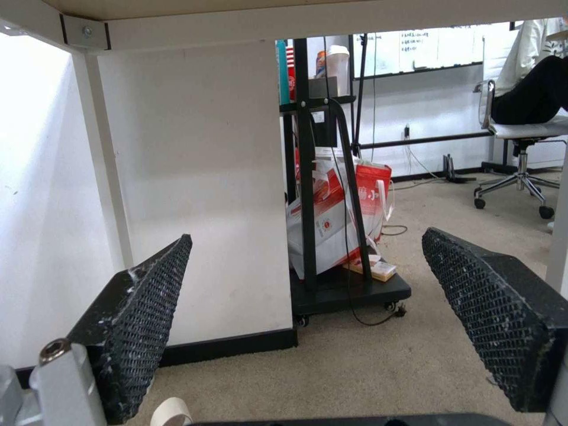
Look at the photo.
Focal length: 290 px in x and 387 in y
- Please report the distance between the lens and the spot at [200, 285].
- 846 mm or so.
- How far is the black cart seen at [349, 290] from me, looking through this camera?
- Roughly 1004 mm.
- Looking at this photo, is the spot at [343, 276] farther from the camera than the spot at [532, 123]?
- No.
